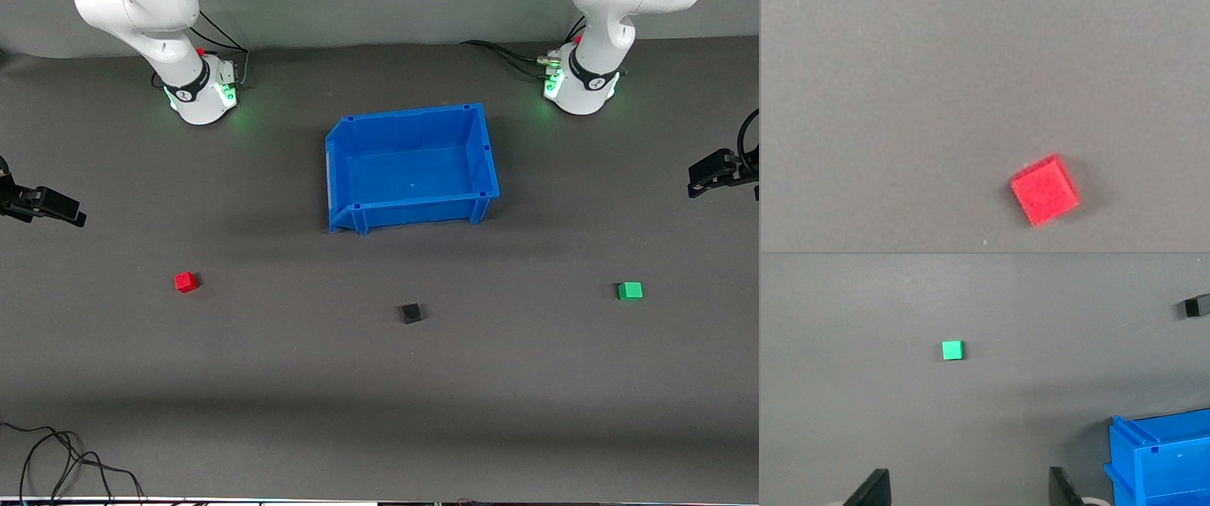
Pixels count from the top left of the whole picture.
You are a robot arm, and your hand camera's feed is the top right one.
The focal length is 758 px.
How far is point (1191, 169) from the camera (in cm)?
55.8
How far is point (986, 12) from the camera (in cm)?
54.1
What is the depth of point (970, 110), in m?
0.556
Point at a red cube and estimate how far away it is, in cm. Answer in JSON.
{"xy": [1045, 192], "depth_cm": 55.2}
